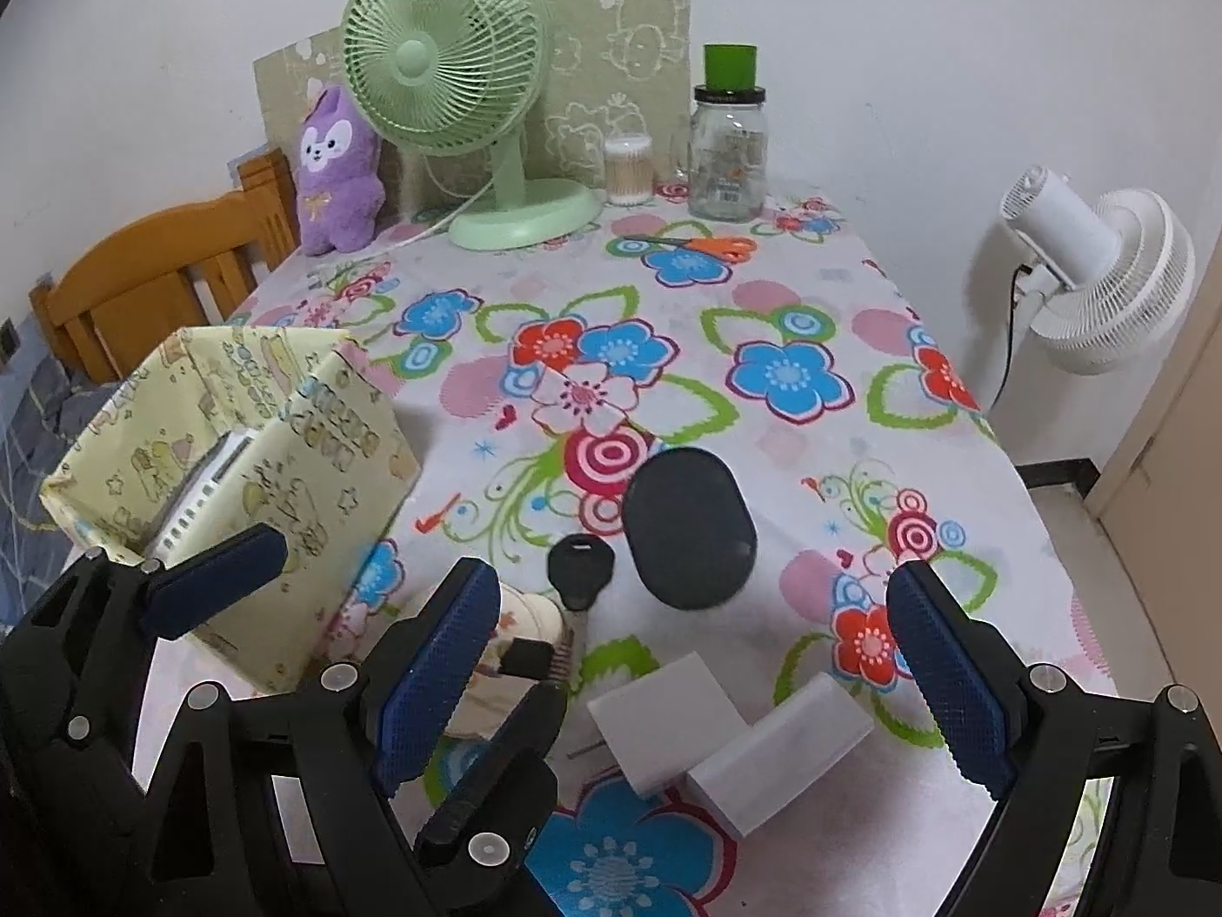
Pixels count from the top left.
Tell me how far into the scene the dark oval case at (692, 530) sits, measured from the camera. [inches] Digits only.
8.9

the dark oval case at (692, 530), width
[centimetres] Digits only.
5.5

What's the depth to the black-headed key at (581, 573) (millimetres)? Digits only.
230

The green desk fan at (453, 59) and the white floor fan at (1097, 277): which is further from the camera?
white floor fan

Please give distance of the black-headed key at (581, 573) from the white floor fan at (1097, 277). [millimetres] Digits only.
678

